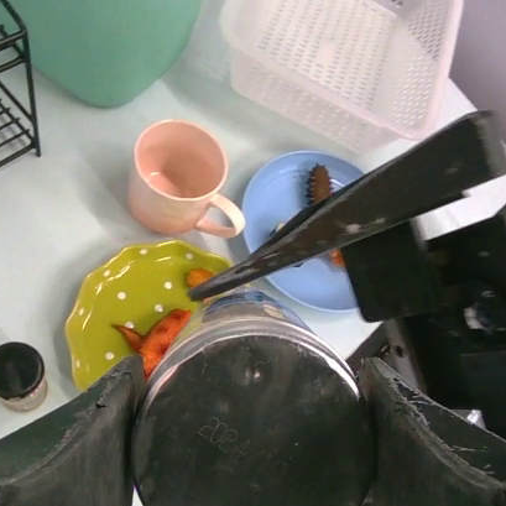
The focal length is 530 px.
Q1. Hit the pink cup from its left side, as seen in the image: would it move toward the picture's middle?
(A) yes (B) no
A1. A

Q2. If the image is covered over from the top downward, is the pink cup hidden before the lid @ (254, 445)?
(A) yes (B) no
A2. A

Q3. Is the pixel column number of the pink cup lower than that of the image's centre column?
(A) no (B) yes
A3. B

Q4. Would the lens need a longer focus distance for the pink cup than for the lid?
(A) yes (B) no
A4. A

